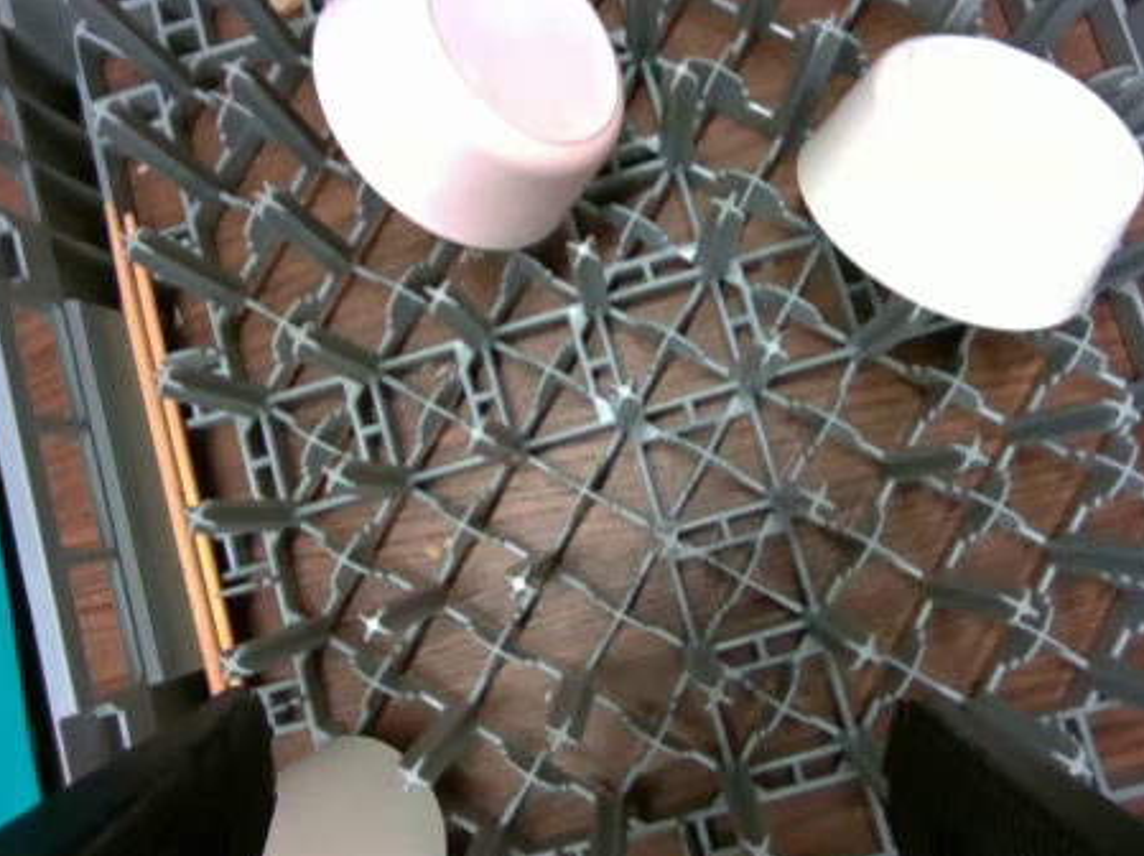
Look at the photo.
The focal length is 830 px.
How wide is the cup at (974, 164) from the gripper's point of view?
=> 10.2 centimetres or so.
Compare the depth of the grey dish rack at (44, 131) and the cup at (974, 164). Which is farther?
=> That's the grey dish rack.
In the actual world, the cup at (974, 164) is how far from the wooden chopstick at (187, 554)?
=> ~33.8 centimetres
What depth would a depth sensor at the camera report for the wooden chopstick at (187, 554)?
=> Depth: 35.4 centimetres.
